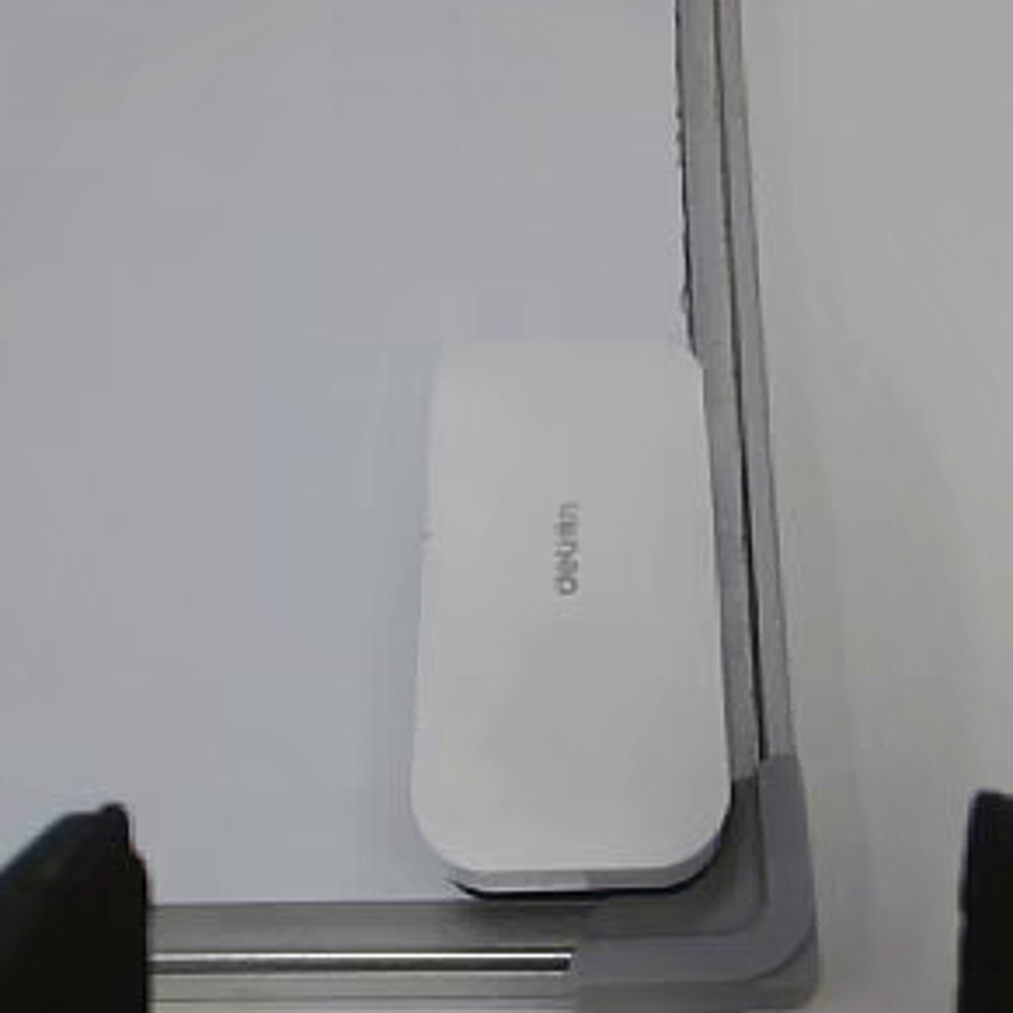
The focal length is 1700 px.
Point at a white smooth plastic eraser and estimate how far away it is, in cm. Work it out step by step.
Position in the image: (572, 760)
Endpoints: (422, 621), (718, 614)
Apparent size = sqrt((718 - 422)^2 + (621 - 614)^2) = 296 px
Physical size: about 6.0 cm
Distance from the camera = focal length * physical size / apparent size = 1700 * 6.0 / 296 = 34.5 cm
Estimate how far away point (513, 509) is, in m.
0.362
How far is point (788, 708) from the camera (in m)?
0.361
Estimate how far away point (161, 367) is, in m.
0.430
